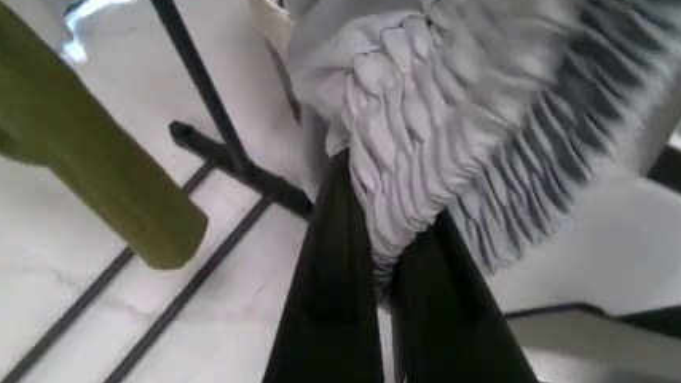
Can you tell how far the surface at <70, 243> is from the camera? Report lengths in centimeters. Roughly is fine. -> around 92 centimetres
Using depth, how far is the surface at <70, 243> from the surface at <265, 86>? Report lengths in centimeters. Roughly is fine. -> around 47 centimetres
The surface at <181, 130> or the surface at <211, 297>: which one is nearer the camera? -> the surface at <211, 297>
Identify whichever of the surface at <195, 371> and the surface at <294, 130> lies farther from the camera. -> the surface at <294, 130>
What's the range from the camera to the surface at <265, 86>? Report lengths in centimeters. Roughly is fine. -> around 106 centimetres
Range to the surface at <21, 288>? Report lengths in centimeters. Roughly is fine. -> around 89 centimetres
